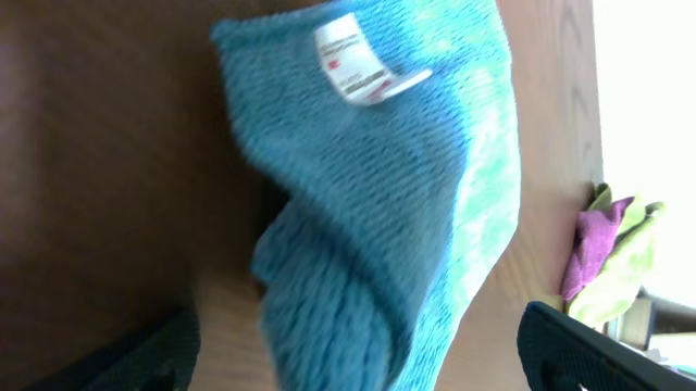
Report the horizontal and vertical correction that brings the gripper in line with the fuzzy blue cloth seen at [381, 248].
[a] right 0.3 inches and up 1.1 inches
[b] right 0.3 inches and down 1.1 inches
[a]
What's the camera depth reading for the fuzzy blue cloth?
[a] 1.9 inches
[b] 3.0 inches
[b]
